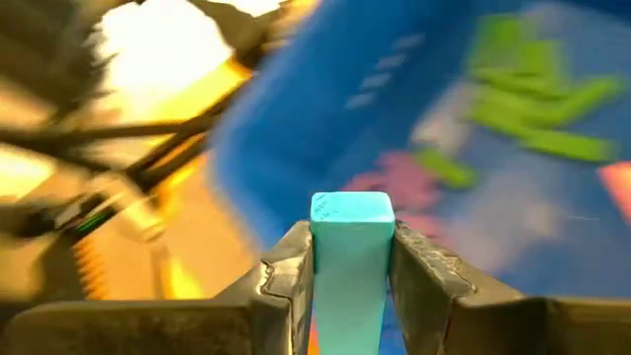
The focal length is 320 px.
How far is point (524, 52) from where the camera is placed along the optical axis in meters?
0.392

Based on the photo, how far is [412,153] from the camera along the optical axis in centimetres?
44.0

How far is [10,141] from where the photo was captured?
1.577ft

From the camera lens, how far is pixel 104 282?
2.181 ft

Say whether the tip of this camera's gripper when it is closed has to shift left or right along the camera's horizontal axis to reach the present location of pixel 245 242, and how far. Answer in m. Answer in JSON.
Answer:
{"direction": "left", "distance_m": 0.134}

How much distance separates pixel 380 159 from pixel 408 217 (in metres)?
0.093

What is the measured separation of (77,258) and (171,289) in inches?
12.13

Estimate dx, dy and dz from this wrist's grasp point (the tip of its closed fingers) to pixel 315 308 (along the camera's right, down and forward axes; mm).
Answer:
(-12, 24, -4)

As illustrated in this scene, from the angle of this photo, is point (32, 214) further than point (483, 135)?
Yes

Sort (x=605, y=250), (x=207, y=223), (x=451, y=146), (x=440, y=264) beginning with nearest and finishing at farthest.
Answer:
(x=440, y=264), (x=605, y=250), (x=451, y=146), (x=207, y=223)

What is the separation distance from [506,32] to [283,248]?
45.6 centimetres

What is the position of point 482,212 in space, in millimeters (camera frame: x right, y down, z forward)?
(194, 40, 380)

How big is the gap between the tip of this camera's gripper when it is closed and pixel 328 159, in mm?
345

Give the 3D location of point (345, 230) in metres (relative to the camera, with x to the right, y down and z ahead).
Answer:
(0.007, 0.015, 0.091)

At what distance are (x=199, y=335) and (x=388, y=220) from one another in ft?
0.213

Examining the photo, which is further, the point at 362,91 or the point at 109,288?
the point at 109,288

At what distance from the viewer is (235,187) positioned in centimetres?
30.3

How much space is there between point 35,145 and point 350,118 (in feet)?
1.631

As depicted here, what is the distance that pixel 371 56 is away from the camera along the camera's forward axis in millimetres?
384

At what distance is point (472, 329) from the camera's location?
52 mm

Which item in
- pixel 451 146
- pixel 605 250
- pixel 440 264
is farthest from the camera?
pixel 451 146

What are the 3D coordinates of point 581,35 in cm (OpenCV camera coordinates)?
(30.7, -16.9, 37.2)

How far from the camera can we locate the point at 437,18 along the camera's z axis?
1.347ft

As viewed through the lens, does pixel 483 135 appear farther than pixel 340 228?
Yes

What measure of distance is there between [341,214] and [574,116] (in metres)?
0.395

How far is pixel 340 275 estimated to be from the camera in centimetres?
9.9

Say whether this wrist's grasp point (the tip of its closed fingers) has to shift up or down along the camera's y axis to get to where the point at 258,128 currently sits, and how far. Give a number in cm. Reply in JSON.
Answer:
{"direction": "up", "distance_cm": 7.2}
